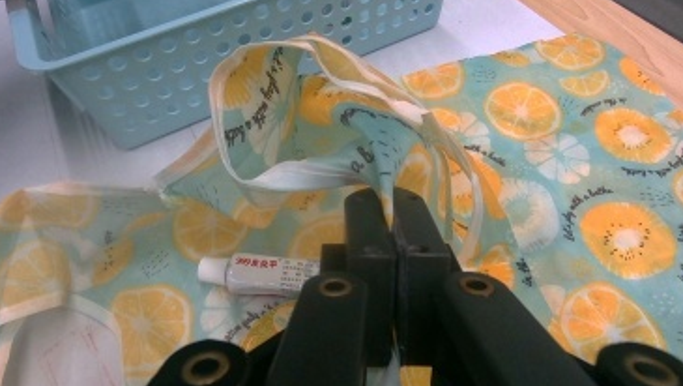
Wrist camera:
Checking: how far is the citrus-print bag at (603, 162) from the small white tube at (255, 274) (centimetres)?
22.3

Give me the range from the camera to point (674, 240). Report lengths in centimetres.
22.2

Q: distance between point (556, 192) and point (453, 79) (centimetres)?
10.8

Range to point (453, 79) (centimetres)?
29.6

How far does the camera sit from the small white tube at (255, 274) (centimetres)?
20.8

Which is closer: point (672, 268), the citrus-print bag at (603, 162)?
point (672, 268)

What's nearer the camera in this picture, point (227, 38) or point (272, 326)?
point (272, 326)

